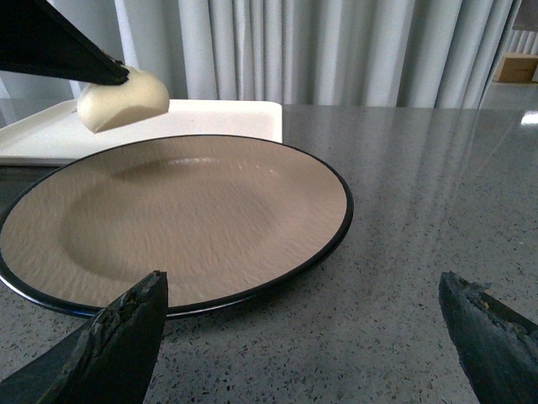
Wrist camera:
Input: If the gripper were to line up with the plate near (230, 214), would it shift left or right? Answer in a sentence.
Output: That's left.
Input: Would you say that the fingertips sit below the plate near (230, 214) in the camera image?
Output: Yes.
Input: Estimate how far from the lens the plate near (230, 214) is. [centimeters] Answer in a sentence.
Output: The camera is 26.0cm from the plate near (230, 214).
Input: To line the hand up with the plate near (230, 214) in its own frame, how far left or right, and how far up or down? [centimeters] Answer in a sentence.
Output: Move 3.8cm to the left and 6.6cm down.
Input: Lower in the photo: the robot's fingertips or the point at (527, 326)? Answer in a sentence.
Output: The point at (527, 326) is lower in the photo.
